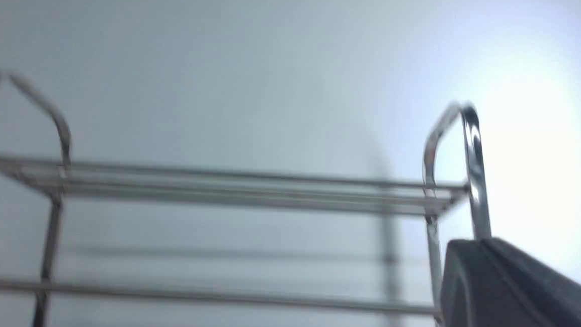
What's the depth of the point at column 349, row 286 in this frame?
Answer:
About 856 mm.
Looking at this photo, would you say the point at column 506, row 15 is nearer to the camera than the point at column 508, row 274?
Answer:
No.
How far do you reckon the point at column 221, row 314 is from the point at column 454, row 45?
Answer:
About 765 mm.
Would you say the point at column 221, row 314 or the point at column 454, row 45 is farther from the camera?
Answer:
The point at column 454, row 45.
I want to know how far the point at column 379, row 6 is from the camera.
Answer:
About 1053 mm.
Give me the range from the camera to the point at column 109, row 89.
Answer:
About 982 mm.
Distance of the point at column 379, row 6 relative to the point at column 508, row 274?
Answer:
About 1038 mm.
